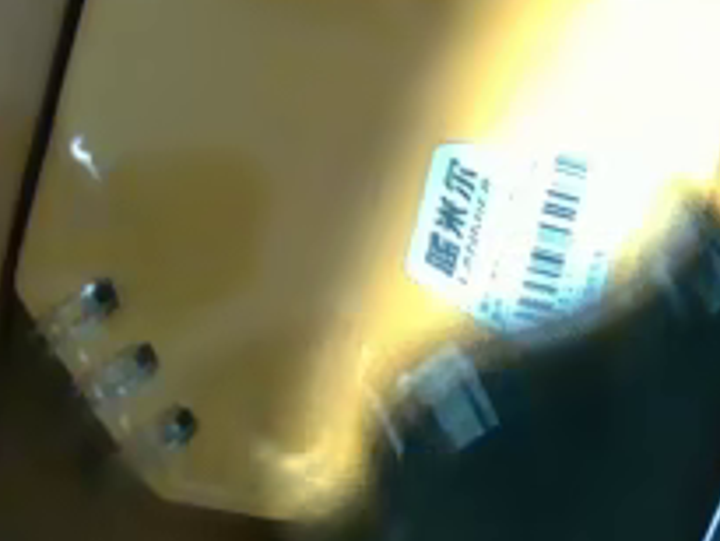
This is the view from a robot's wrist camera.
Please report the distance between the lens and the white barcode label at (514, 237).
Depth: 13.8 centimetres.
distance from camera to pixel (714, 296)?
It's 13.4 centimetres away.
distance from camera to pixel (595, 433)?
Maybe 13.1 centimetres.
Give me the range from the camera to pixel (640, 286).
It's roughly 13.7 centimetres from the lens.
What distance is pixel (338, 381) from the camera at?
13.6 centimetres.
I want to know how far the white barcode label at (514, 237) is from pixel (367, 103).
It's about 2.4 centimetres.
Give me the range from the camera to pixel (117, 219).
Looks like 13.2 centimetres.
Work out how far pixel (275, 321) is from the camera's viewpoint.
13.5 centimetres.
